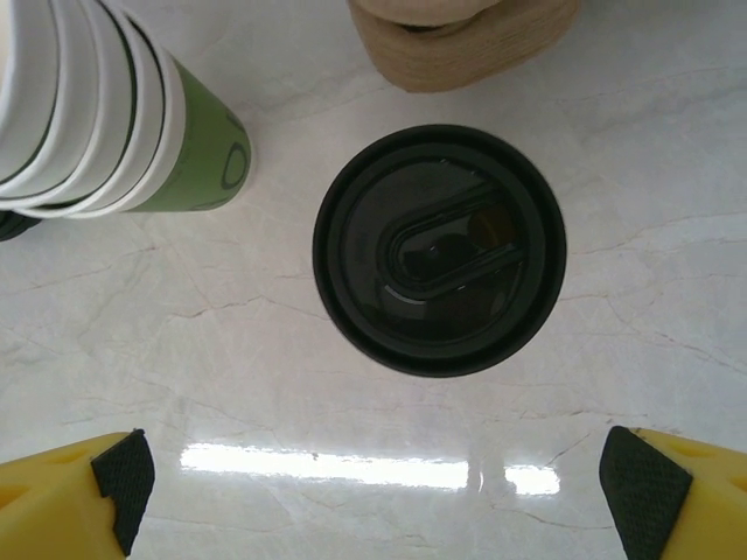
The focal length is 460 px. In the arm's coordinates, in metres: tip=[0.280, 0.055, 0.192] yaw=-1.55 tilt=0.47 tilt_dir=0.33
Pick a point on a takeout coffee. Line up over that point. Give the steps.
Takeout coffee: at (438, 247)
Where the gripper would land: (404, 377)
Offset right in the image ≈ 0.012 m
Offset up in the image ≈ 0.046 m
Image right, in the arm's axes = (cos(yaw), sin(yaw)) = (cos(-1.55), sin(-1.55)) = (0.021, -1.000)
Image up, in the arm's axes = (-sin(yaw), cos(yaw)) = (1.000, 0.021)
Move = offset right * image right + offset up * image up = 0.012 * (0.021, -1.000) + 0.046 * (1.000, 0.021) = (0.046, -0.011) m
New position = tip + move = (0.280, 0.055) + (0.046, -0.011) = (0.326, 0.044) m
Length of the move = sqrt(0.046^2 + (-0.011)^2) = 0.047 m
Lined up already (within 0.02 m)? 0.047 >= 0.02, so no
